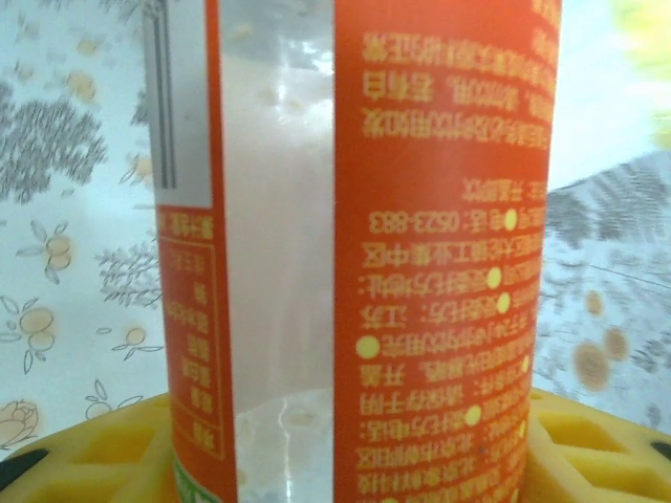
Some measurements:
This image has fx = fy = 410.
the bottle at pixel (441, 252) z distance from camera: 0.047m
estimated depth of the spot at (26, 57): 0.219m
the spot at (20, 171) depth value: 0.203m
the spot at (567, 275) distance from viewpoint: 0.344m
the spot at (266, 126) depth estimate: 0.046m
the spot at (126, 347) distance from viewpoint: 0.200m
camera range to the spot at (655, 257): 0.403m
